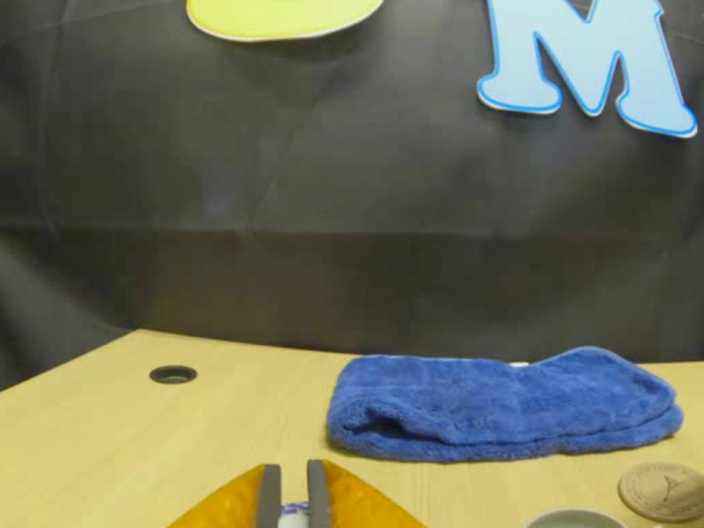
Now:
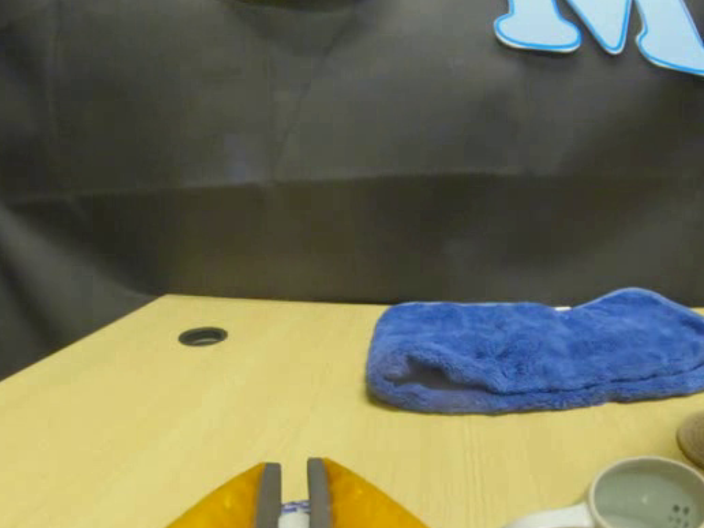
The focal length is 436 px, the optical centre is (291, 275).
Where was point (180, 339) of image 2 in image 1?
[151, 375]
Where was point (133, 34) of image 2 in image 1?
[128, 69]
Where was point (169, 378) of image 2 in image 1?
[141, 411]
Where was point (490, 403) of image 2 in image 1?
[441, 453]
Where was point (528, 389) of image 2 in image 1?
[478, 441]
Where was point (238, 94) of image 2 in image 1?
[224, 140]
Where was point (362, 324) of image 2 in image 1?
[326, 372]
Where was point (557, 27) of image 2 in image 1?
[539, 89]
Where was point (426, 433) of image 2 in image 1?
[379, 479]
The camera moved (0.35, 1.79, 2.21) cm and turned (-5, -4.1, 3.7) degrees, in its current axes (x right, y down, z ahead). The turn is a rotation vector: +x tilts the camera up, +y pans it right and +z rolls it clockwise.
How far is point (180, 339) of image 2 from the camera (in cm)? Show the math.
Match in image 1: (151, 375)
Lens distortion: too large to triangulate
Depth ≈ 49.6 cm
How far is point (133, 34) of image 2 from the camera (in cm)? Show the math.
Match in image 1: (128, 69)
Lens distortion: too large to triangulate
Depth ≈ 54.5 cm
